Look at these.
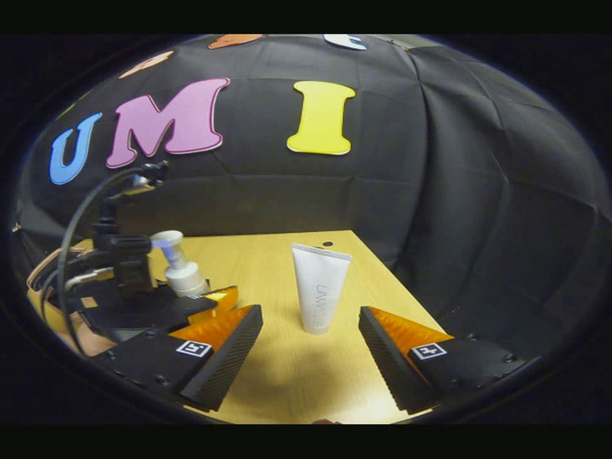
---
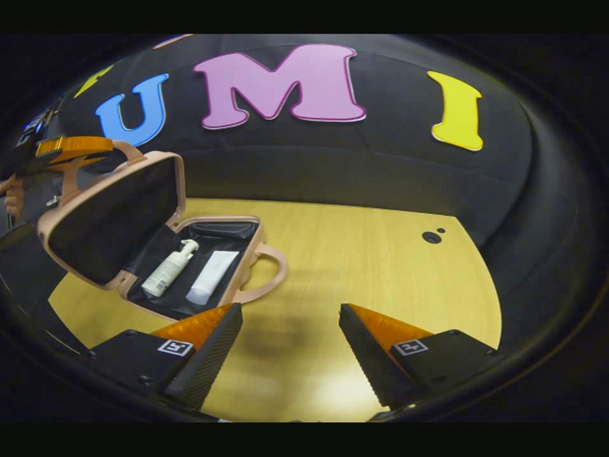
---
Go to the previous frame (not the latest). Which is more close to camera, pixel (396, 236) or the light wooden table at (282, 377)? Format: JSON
{"answer": "light wooden table at (282, 377)"}

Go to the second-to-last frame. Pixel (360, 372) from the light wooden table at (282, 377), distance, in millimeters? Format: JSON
{"answer_mm": 89}

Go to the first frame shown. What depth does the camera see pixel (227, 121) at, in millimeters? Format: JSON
{"answer_mm": 357}

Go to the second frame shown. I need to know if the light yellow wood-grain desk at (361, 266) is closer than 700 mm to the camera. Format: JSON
{"answer": true}

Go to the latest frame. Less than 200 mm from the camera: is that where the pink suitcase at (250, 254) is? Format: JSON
{"answer": false}

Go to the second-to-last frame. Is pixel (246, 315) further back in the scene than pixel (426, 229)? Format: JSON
{"answer": false}

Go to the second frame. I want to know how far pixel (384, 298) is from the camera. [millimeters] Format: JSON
{"answer_mm": 301}

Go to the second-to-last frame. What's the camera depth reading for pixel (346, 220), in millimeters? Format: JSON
{"answer_mm": 568}

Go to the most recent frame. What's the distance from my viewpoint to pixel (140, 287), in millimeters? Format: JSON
{"answer_mm": 272}

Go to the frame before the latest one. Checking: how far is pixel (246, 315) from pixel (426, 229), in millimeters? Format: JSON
{"answer_mm": 644}

